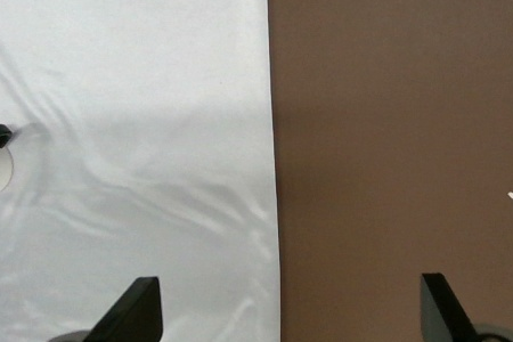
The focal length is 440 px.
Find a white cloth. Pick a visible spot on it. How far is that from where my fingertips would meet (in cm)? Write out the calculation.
Where the fingertips would meet: at (292, 281), depth: about 16.4 cm
White cloth: at (112, 38), depth: about 55.4 cm
Forward = object depth - fingertip depth = 55.4 - 16.4 = 39.0 cm
Right of the fingertips: about -25.4 cm
Down from the fingertips: about -16.4 cm
Distance = sqrt(forward^2 + right^2 + down^2) = sqrt(39.0^2 + (-25.4)^2 + (-16.4)^2) = 49.3 cm
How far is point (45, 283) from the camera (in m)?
0.601
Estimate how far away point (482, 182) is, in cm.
56.1
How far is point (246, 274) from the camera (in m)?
0.588
